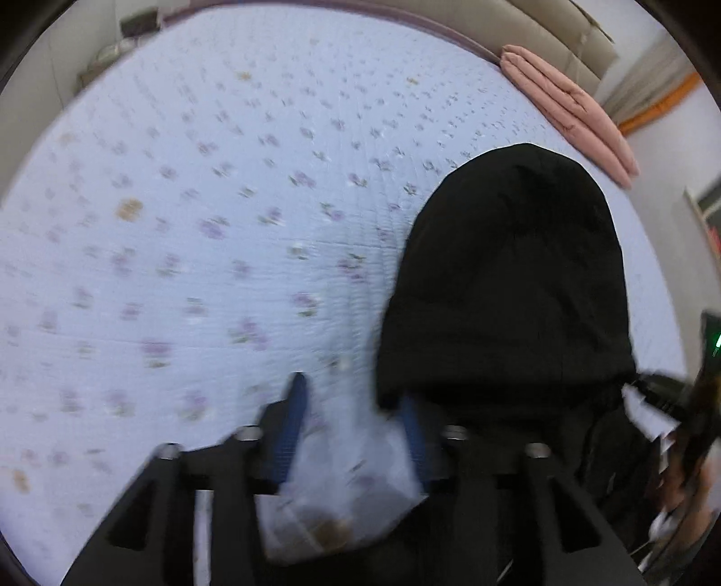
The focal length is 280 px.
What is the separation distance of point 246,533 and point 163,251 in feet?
0.482

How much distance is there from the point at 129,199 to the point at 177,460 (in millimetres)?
173

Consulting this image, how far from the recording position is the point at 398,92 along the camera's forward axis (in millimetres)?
279

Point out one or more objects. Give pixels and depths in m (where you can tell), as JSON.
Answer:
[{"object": "folded pink blanket", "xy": [568, 108]}, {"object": "light blue floral quilt", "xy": [203, 225], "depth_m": 0.143}]

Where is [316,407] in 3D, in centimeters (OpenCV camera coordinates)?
(-1.8, 4.6, 12.5)

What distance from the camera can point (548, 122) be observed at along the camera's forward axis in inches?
21.35

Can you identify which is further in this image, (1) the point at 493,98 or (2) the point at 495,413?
(1) the point at 493,98

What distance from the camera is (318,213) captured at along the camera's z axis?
0.167 meters

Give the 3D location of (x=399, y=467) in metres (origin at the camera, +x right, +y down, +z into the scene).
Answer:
(0.022, 0.080, 0.124)

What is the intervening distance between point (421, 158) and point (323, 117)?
97mm

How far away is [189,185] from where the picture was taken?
0.150 meters

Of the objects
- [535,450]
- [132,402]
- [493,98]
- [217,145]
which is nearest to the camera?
[535,450]

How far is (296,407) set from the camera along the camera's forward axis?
3.81 inches

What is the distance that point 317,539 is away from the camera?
0.100 metres

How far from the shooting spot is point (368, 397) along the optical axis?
134 millimetres

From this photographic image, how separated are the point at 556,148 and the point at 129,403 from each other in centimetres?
77.7

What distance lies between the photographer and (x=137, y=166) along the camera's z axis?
14.4 centimetres

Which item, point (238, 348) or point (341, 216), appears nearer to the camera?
point (238, 348)
